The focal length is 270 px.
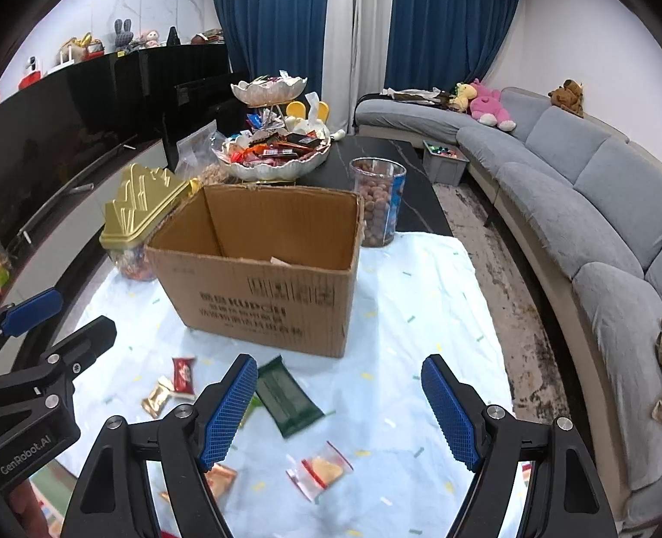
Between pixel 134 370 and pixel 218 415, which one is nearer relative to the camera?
pixel 218 415

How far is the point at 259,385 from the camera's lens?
280mm

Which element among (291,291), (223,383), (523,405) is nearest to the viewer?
(223,383)

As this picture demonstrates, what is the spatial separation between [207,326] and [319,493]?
0.247m

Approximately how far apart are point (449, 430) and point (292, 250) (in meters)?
0.347

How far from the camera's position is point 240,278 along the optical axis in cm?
23.8

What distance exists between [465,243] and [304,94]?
6.684 feet

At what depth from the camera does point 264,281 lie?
235mm

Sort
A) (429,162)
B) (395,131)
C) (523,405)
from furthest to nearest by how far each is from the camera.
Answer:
1. (395,131)
2. (429,162)
3. (523,405)

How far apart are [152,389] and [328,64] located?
2.632 meters

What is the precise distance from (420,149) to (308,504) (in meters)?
2.044

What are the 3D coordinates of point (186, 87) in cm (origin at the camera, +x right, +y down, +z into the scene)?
(-94.2, -119.0, 124.0)

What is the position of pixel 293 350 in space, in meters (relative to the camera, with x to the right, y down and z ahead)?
(-0.047, 0.101, 0.319)

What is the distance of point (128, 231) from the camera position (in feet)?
1.136

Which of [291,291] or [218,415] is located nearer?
[218,415]

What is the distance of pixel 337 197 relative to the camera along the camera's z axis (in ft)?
1.063

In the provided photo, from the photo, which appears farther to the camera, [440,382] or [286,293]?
[286,293]

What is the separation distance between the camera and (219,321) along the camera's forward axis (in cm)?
30.6

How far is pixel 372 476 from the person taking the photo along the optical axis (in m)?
0.211

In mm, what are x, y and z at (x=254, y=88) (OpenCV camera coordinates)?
(-180, -422, 500)

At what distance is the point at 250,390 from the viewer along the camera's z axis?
10.2cm

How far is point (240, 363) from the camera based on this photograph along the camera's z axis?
102 mm

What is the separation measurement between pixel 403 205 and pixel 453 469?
54.1 cm
